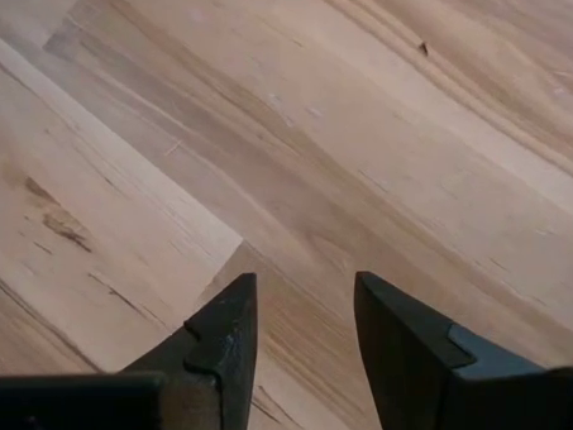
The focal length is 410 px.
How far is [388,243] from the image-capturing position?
17.1 centimetres

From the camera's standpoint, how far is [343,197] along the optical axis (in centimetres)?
17.6

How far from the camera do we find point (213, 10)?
19.2 centimetres

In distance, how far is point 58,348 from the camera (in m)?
0.188

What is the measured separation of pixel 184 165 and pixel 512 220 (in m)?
0.141

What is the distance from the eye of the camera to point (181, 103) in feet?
0.623

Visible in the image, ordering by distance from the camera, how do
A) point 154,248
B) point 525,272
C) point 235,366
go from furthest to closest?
point 154,248 > point 525,272 > point 235,366

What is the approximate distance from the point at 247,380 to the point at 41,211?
16.2cm

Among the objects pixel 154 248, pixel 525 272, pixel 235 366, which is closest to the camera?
pixel 235 366

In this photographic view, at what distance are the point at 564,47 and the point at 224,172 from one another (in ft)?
0.487

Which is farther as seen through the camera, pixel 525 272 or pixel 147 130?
pixel 147 130

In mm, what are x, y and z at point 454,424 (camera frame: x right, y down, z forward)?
(24, 30, 60)

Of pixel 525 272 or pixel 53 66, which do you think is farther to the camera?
pixel 53 66

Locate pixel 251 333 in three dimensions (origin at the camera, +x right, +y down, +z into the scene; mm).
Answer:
(-8, 25, 86)

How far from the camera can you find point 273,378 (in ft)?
0.567

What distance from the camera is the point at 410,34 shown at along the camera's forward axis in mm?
177

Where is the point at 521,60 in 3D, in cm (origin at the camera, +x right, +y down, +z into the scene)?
(9.6, -6.3, 17.0)

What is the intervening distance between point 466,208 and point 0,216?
218 mm

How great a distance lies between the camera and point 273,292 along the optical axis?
6.94 inches

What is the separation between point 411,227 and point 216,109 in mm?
100

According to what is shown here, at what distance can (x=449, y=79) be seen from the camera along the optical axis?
174 millimetres

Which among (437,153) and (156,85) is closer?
(437,153)

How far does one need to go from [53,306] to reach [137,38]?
135mm
